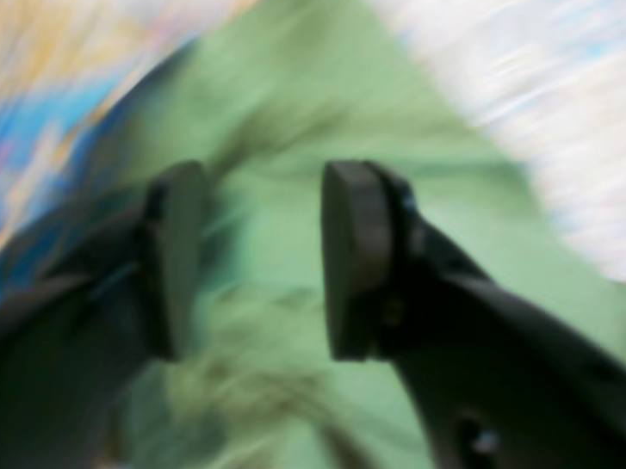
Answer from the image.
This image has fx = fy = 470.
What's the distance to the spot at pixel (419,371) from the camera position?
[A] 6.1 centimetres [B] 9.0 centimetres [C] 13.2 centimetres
B
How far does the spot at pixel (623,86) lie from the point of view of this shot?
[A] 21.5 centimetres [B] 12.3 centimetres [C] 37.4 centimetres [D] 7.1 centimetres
C
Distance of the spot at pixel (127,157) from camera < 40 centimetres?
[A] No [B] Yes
B
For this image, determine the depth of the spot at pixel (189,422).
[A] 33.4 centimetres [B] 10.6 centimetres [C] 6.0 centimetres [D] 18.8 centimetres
D
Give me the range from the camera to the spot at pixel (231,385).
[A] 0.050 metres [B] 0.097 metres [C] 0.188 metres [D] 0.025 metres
C
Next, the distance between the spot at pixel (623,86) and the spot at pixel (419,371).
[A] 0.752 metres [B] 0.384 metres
B
